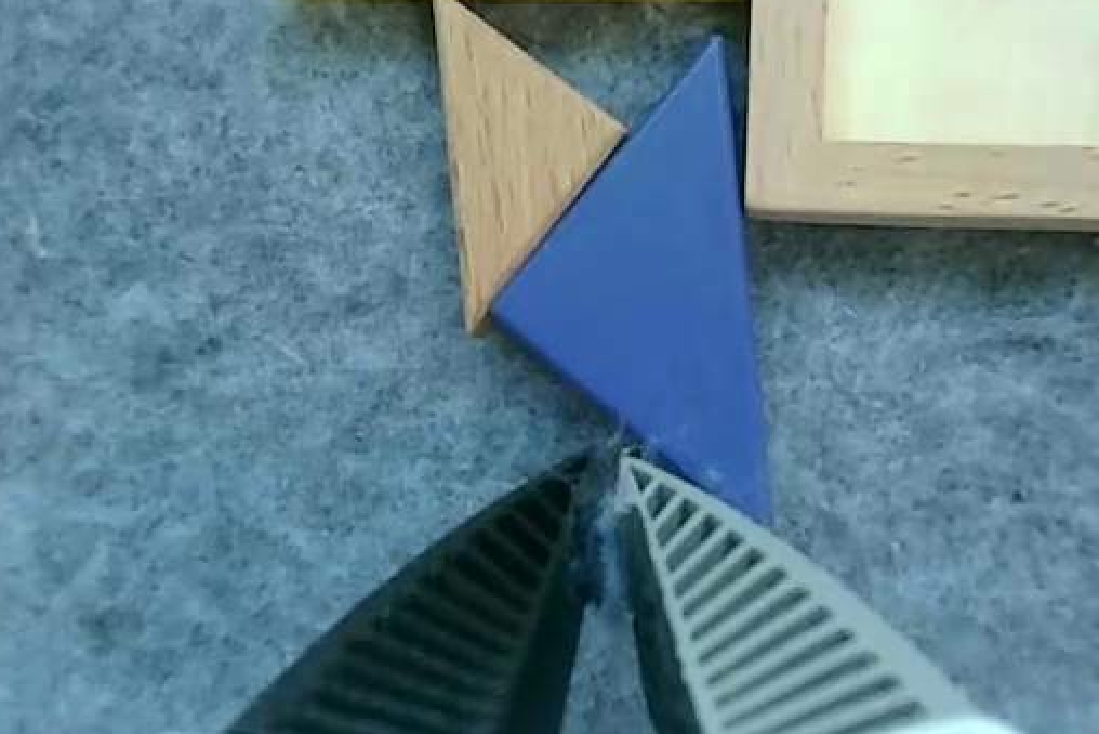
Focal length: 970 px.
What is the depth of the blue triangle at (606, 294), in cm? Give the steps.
Physical span ≈ 3.3 cm
Edge pixels: (493, 307), (747, 279)
Span in the image = √((747 - 493)² + (307 - 279)²) = 256 px
Distance = focal length × physical span / span in the image = 970 × 3.3 / 256 = 12.5 cm
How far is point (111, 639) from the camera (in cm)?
13.8
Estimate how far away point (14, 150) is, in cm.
14.5
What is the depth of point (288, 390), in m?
0.139
